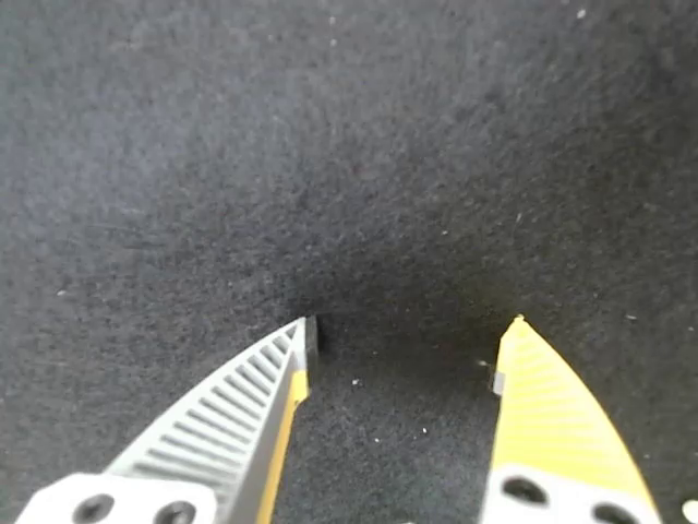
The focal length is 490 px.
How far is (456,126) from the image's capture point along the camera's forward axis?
2.93 inches

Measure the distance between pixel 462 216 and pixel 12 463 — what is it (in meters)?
0.113

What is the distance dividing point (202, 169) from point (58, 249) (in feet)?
0.102

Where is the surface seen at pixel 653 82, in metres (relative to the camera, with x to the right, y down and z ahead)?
(0.044, -0.026, 0.071)

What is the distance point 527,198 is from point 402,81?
0.028m

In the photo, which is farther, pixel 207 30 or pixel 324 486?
pixel 324 486

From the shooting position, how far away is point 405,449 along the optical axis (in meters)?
0.108

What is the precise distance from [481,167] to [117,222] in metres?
0.061

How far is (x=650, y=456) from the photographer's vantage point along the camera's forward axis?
0.108 m

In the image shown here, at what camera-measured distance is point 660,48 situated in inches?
2.69

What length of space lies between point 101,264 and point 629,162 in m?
0.089

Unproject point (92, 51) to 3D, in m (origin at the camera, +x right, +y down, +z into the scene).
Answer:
(-0.037, -0.031, 0.072)

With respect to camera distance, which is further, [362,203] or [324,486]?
[324,486]

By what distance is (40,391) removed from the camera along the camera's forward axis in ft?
0.335

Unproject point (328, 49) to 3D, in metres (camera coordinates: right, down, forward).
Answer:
(-0.003, -0.030, 0.070)

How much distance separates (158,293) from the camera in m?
0.090

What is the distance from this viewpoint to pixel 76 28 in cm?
7.1

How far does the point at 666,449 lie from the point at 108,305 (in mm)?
119

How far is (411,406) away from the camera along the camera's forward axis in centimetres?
10.2

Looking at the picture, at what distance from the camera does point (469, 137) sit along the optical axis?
0.246 feet
